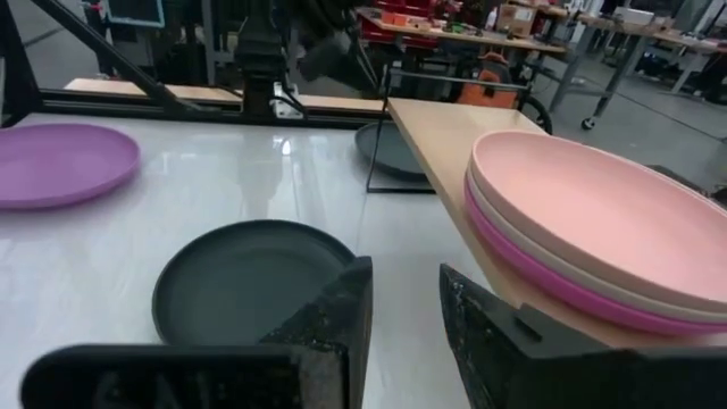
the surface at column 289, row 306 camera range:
35.6 cm
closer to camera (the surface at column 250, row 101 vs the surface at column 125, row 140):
the surface at column 125, row 140
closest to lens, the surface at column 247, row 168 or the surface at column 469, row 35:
the surface at column 247, row 168
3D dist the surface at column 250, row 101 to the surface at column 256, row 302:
42.0 cm
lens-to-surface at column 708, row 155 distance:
327.4 cm
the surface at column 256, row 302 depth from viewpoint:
35.2 cm
